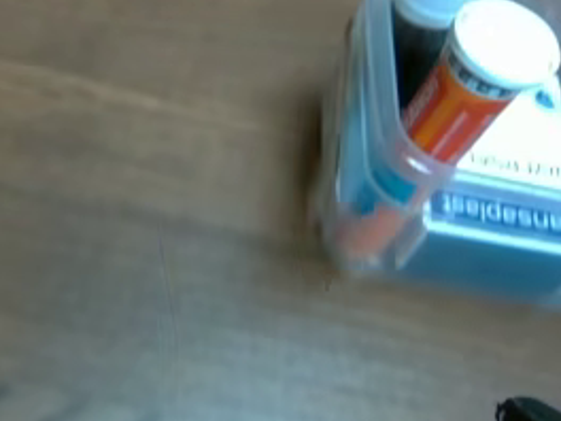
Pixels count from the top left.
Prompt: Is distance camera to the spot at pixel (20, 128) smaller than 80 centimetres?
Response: Yes

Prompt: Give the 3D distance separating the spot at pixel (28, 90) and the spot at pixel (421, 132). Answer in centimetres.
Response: 19.6 centimetres

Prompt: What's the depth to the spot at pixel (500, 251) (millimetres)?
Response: 309 millimetres

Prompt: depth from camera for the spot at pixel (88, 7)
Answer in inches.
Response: 14.6 inches

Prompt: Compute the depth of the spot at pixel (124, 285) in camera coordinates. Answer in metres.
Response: 0.298 metres

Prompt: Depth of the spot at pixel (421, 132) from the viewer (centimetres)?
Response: 25.4 centimetres

